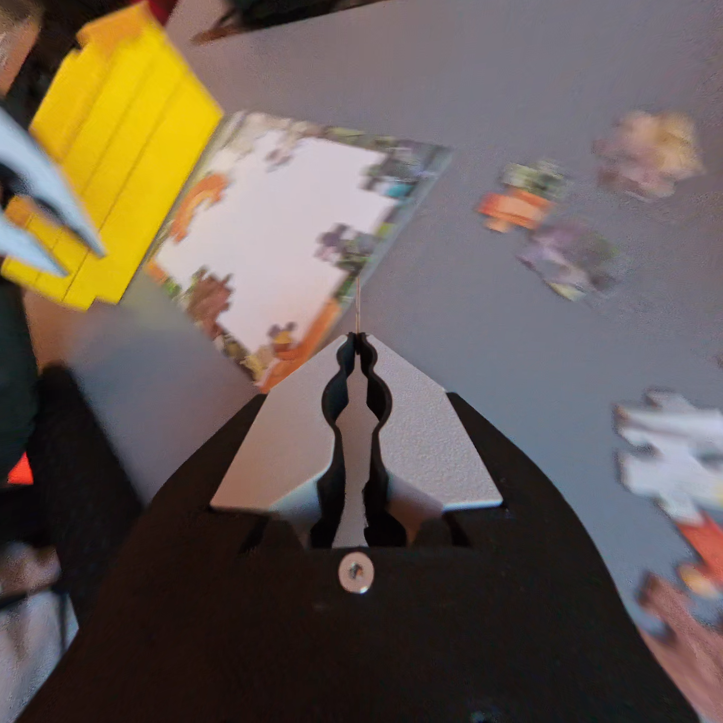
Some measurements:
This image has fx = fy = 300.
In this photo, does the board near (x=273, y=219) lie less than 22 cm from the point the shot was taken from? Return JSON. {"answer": false}
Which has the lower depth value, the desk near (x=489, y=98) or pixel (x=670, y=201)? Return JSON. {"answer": "pixel (x=670, y=201)"}
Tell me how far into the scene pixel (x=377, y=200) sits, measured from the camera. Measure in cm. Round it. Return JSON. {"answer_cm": 23}
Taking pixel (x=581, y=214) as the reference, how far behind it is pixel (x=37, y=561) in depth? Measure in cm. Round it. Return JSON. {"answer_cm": 14}
